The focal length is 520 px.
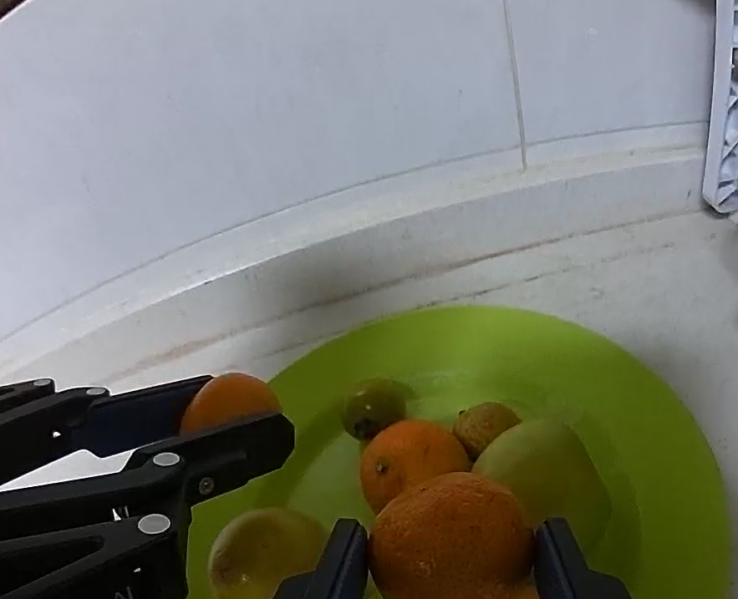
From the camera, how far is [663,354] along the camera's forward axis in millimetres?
218

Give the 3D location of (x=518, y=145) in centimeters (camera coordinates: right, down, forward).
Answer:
(8.4, -9.3, 28.4)

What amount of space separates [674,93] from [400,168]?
178 mm

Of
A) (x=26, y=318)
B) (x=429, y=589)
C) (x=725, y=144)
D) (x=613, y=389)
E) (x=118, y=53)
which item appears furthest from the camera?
(x=26, y=318)

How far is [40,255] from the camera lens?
11.05 inches

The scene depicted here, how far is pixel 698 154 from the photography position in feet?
0.90

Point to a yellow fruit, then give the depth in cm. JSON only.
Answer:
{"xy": [260, 554], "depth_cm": 14.3}

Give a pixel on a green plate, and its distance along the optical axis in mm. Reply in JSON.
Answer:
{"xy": [678, 454], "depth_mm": 160}

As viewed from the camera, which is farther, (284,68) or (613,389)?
(284,68)

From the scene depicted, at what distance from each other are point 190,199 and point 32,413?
17.4 cm

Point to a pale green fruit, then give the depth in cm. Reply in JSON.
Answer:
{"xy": [544, 470], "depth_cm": 14.1}

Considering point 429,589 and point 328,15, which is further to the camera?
point 328,15

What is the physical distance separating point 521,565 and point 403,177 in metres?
0.23

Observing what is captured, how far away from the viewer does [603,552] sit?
0.15 meters

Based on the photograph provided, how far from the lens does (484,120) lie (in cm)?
27.3

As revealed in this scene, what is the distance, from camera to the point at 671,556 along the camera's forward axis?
5.29 inches

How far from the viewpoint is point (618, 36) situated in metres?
0.24

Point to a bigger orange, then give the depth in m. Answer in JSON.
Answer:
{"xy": [452, 550], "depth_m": 0.098}

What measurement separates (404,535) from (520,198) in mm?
229

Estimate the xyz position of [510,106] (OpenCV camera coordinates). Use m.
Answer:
(0.075, -0.111, 0.269)

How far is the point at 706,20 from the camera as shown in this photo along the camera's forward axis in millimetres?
230
